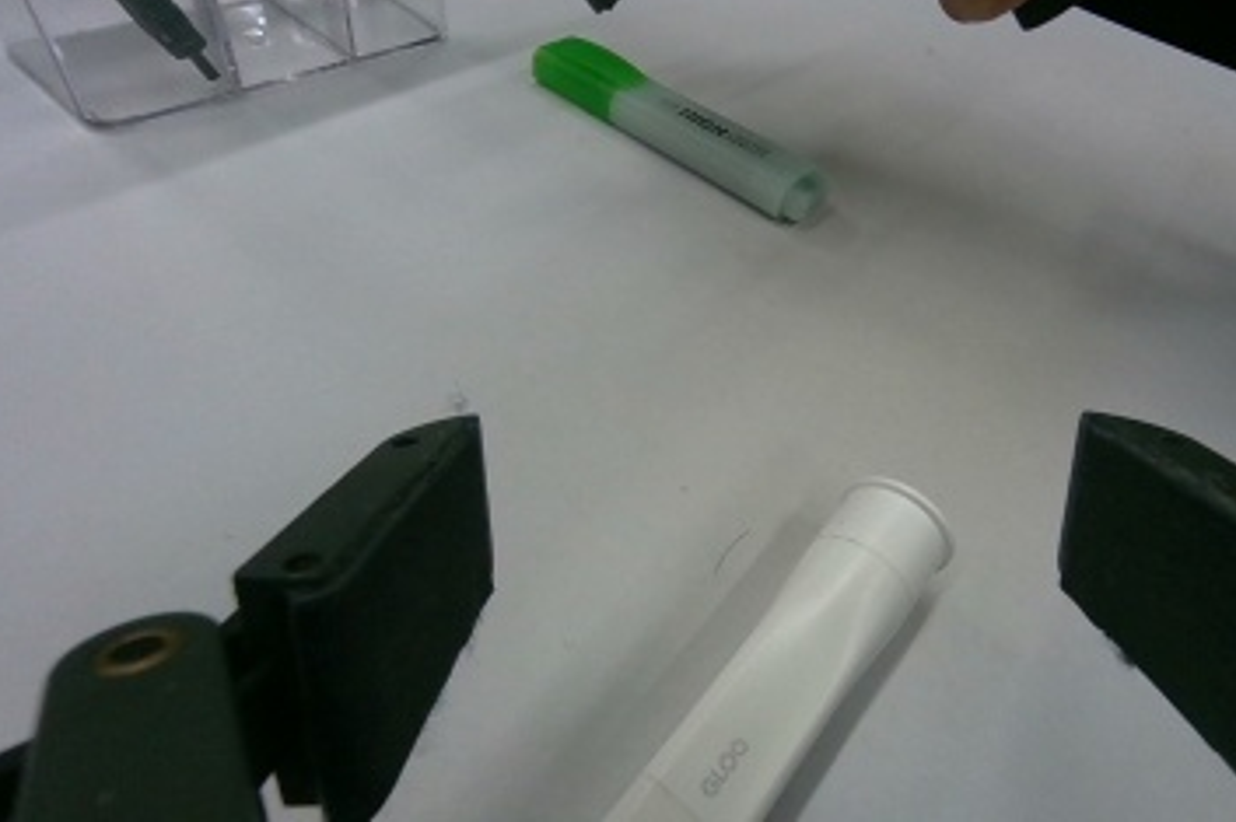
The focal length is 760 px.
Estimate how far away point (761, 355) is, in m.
0.216
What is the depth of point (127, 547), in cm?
14.6
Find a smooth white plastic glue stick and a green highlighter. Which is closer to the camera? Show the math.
Smooth white plastic glue stick: at (716, 778), depth ≈ 12.1 cm
Green highlighter: at (579, 71), depth ≈ 27.6 cm
Compare the depths: 12.1 < 27.6
Answer: smooth white plastic glue stick
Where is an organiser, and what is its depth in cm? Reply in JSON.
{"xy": [103, 40], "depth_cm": 20.9}
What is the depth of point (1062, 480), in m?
0.206
